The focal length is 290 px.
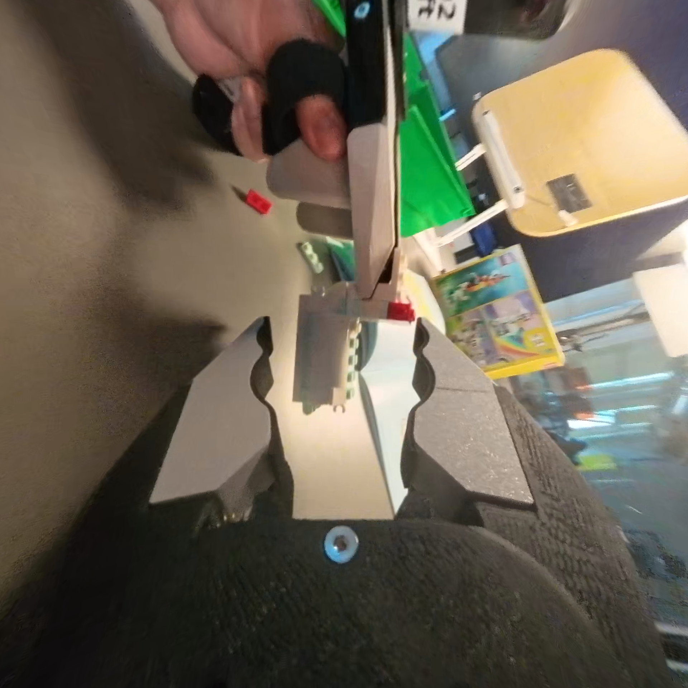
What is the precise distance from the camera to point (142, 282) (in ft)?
0.39

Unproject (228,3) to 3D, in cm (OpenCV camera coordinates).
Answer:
(-4.9, -14.3, 12.2)

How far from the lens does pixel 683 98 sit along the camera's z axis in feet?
3.60

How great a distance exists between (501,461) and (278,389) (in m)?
0.12

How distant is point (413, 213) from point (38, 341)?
0.37 m

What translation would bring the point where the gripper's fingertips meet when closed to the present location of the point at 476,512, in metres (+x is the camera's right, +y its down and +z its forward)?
(0.028, 0.048, -0.094)

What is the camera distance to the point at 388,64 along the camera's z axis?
0.362ft

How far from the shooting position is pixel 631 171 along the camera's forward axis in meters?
0.42

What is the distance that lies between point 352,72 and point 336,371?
114 millimetres

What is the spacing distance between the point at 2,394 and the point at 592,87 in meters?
0.79

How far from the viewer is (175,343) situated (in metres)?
0.12

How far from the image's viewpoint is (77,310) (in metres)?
0.10

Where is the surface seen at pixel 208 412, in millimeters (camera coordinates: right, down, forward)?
(-38, 19, 82)

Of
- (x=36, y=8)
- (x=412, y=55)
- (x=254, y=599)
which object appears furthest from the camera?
(x=412, y=55)

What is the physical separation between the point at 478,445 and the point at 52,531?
0.12 m

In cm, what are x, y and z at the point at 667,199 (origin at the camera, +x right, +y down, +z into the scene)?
(43.9, -19.6, 39.1)

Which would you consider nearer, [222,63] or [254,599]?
[254,599]

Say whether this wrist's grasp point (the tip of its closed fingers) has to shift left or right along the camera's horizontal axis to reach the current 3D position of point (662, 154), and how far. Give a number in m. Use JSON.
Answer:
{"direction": "right", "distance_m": 0.454}

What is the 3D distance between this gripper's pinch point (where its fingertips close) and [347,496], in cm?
11.2

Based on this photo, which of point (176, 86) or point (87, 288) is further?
point (176, 86)

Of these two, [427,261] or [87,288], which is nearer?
[87,288]

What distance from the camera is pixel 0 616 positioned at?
0.07 meters

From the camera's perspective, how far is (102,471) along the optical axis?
92mm

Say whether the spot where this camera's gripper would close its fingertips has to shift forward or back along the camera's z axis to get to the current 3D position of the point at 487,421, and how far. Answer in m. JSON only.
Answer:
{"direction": "back", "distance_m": 0.075}

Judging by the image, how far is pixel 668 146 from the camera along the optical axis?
0.41 m

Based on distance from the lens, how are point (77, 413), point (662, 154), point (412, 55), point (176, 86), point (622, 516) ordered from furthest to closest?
1. point (622, 516)
2. point (662, 154)
3. point (412, 55)
4. point (176, 86)
5. point (77, 413)

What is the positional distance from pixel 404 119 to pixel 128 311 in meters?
0.17
